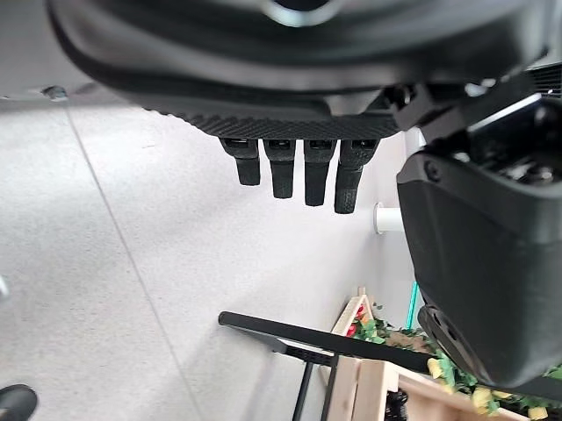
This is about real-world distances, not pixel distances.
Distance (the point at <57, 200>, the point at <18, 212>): 4.5 centimeters.
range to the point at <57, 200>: 37.2 centimeters.
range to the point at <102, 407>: 41.3 centimeters.
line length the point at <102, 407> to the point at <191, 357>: 16.6 centimeters.
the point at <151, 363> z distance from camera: 48.0 centimeters.
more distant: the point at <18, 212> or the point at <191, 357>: The point at <191, 357>.
